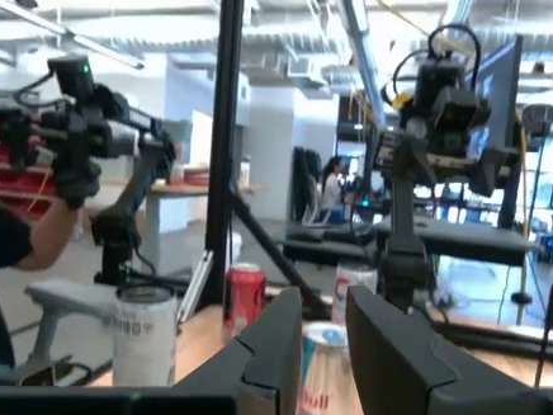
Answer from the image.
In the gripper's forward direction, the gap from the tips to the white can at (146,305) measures 0.209 meters.
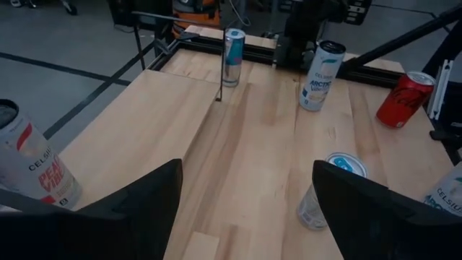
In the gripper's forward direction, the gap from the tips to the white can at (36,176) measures 0.132 meters.
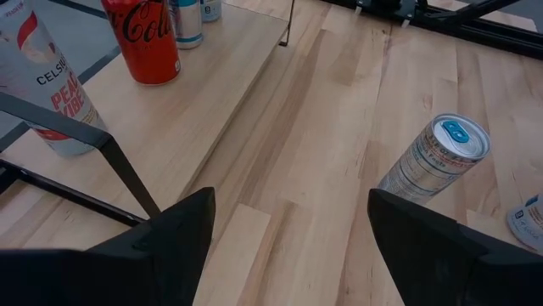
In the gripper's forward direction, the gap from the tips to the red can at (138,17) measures 0.226 meters.
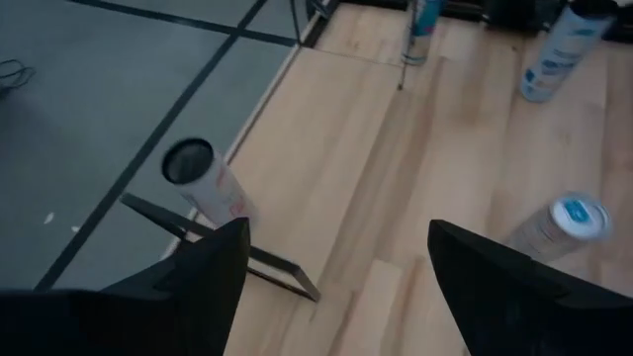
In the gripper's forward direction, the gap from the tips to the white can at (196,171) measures 0.200 meters.
